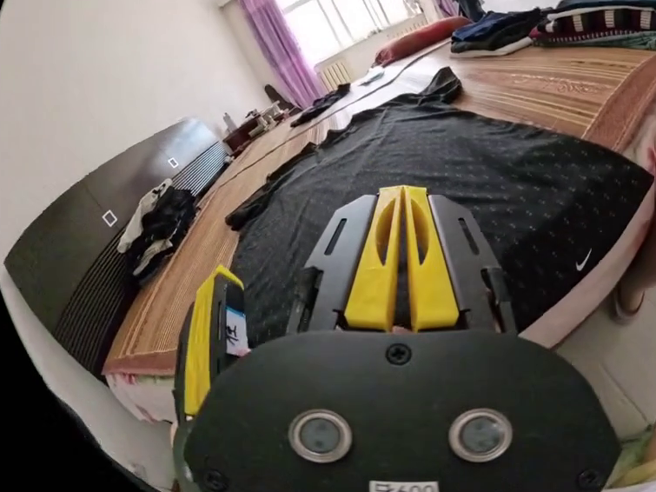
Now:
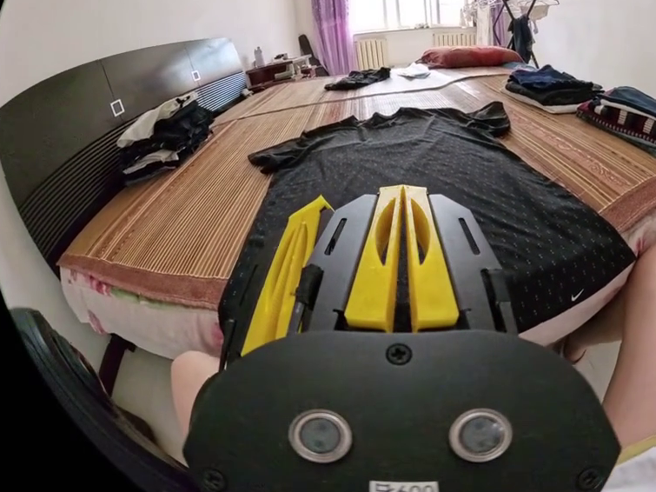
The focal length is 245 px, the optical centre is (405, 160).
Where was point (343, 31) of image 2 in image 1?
[302, 66]
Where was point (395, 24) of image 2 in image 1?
[349, 40]
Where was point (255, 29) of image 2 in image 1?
[216, 99]
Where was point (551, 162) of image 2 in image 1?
[511, 104]
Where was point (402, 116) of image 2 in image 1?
[356, 122]
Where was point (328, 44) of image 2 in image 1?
[293, 84]
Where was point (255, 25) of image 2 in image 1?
[216, 94]
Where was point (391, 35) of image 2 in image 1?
[349, 52]
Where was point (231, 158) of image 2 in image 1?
[213, 226]
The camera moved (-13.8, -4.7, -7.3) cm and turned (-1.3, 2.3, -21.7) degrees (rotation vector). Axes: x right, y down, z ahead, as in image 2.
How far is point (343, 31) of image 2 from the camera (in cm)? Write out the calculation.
Match in image 1: (302, 66)
Lens distortion: too large to triangulate
Estimated depth ≈ 417.7 cm
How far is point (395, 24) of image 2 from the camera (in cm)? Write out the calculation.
Match in image 1: (349, 40)
Lens distortion: too large to triangulate
Estimated depth ≈ 444.6 cm
